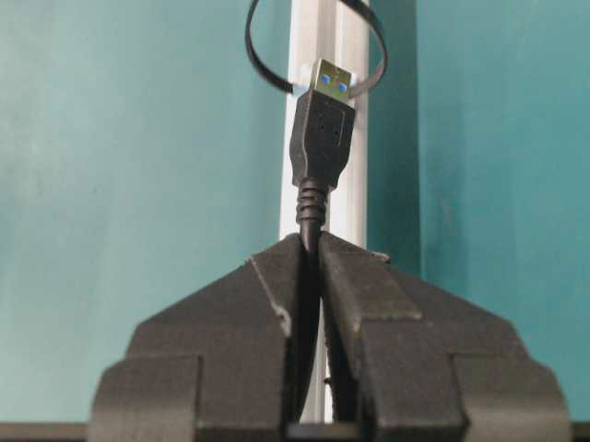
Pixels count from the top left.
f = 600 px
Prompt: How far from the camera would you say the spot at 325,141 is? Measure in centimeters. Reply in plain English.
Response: 13.4cm, roughly.

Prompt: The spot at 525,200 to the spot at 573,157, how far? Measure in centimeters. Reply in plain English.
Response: Just about 2.6cm.

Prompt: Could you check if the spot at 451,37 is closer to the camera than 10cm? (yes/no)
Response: No.

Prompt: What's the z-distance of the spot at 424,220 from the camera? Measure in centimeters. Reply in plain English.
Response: Its depth is about 22.6cm.

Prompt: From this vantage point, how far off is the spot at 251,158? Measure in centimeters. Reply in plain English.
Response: Looks like 23.9cm.

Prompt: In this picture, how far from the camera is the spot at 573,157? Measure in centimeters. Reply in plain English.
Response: I'd estimate 22.9cm.

